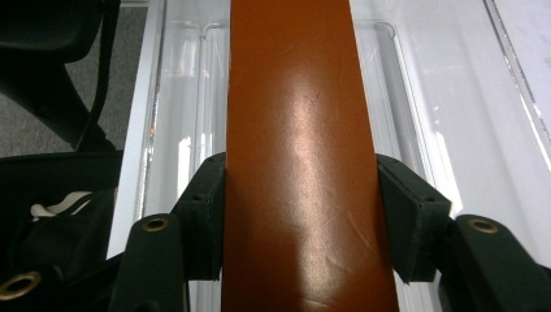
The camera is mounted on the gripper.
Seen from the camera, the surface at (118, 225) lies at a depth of 17 cm.
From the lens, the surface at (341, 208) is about 8 cm away.
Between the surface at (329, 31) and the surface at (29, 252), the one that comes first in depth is the surface at (329, 31).
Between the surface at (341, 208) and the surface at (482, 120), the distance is 18 cm.
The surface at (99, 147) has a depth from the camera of 41 cm.
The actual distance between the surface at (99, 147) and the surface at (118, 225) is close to 30 cm.
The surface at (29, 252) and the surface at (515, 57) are 42 cm apart.
